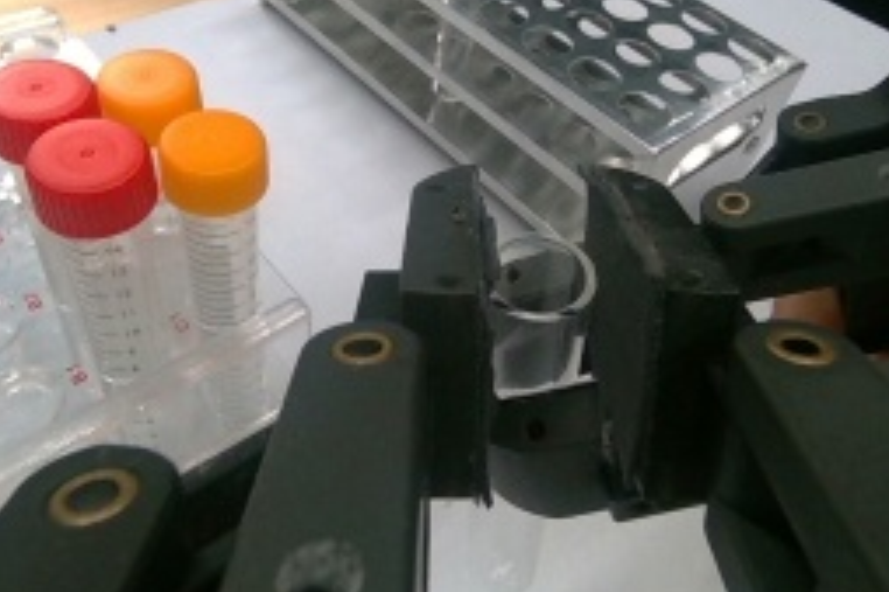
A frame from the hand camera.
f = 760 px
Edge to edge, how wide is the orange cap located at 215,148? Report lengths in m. Roughly 0.019 m.
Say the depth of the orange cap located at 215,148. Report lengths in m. Roughly 0.146 m.
